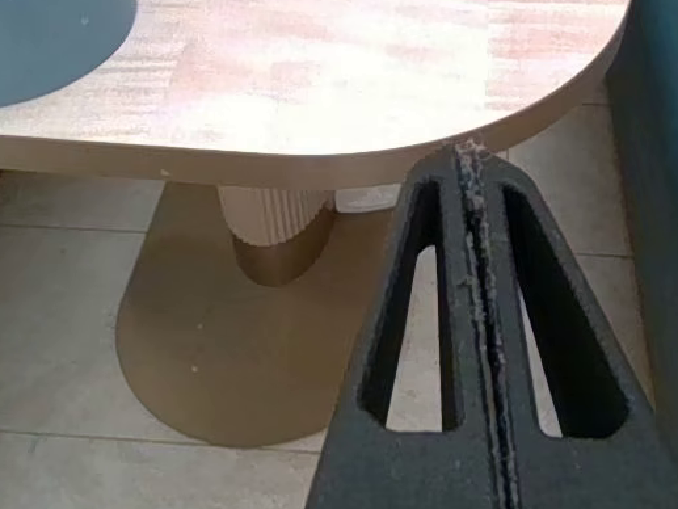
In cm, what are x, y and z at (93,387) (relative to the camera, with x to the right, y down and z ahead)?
(-29.5, 16.0, 106.2)

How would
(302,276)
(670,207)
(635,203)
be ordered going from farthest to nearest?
1. (302,276)
2. (635,203)
3. (670,207)

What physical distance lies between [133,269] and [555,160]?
2.035ft

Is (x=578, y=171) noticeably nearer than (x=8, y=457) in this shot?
No

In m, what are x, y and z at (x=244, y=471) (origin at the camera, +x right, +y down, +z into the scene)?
(-0.104, 0.243, 0.982)

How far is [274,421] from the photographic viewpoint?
1012 millimetres

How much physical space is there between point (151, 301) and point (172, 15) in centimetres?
79.8

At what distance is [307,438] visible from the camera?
1.003 m

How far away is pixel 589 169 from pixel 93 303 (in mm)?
713

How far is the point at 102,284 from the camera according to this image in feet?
3.795

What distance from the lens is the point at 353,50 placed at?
334mm

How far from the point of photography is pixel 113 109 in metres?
0.333

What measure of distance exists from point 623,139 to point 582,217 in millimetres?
210

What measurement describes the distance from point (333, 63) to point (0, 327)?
918 mm

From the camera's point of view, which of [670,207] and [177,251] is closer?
[670,207]

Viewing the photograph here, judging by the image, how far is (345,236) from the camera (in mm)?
1164

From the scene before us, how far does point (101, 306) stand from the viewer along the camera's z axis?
113.2cm

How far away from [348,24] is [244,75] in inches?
1.89

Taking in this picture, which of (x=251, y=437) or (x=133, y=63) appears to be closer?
(x=133, y=63)

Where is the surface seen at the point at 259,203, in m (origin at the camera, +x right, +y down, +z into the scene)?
(-0.094, -0.062, 1.035)

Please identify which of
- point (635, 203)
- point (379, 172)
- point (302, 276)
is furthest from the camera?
point (302, 276)

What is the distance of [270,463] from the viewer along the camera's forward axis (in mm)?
984

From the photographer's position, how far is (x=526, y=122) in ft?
1.052
